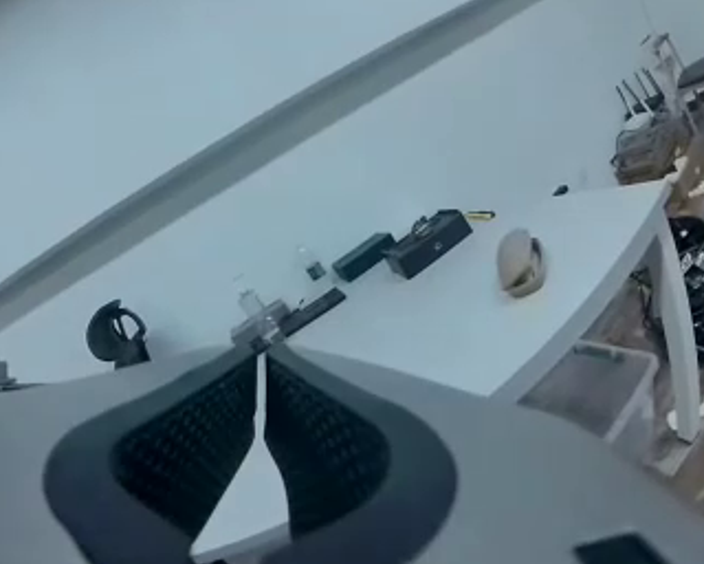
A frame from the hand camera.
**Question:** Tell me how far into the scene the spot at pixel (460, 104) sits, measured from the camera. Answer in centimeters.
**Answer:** About 146.2 centimeters.

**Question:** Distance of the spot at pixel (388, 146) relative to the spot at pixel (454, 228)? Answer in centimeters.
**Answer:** About 61.5 centimeters.

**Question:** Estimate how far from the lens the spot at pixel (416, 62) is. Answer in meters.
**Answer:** About 1.378 meters.

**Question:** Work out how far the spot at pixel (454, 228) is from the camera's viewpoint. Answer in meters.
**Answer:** About 0.978 meters.

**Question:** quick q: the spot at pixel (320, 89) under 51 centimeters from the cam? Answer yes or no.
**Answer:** No.

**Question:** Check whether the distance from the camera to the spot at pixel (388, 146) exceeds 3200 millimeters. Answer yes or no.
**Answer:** No.

